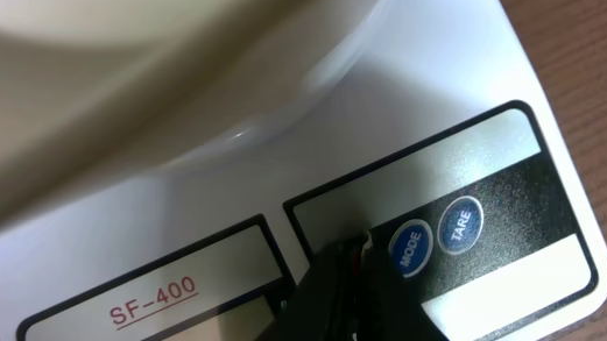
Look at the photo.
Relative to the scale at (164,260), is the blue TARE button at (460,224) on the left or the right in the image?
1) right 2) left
1)
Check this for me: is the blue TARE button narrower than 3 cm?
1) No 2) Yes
2)
